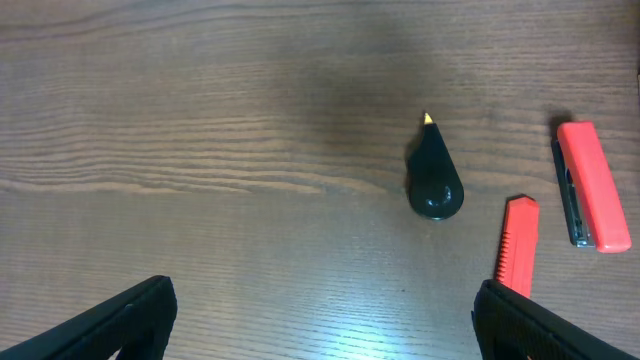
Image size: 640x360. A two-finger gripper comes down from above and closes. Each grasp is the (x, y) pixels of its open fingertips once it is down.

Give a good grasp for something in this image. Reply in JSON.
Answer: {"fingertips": [[395, 166], [466, 164]]}

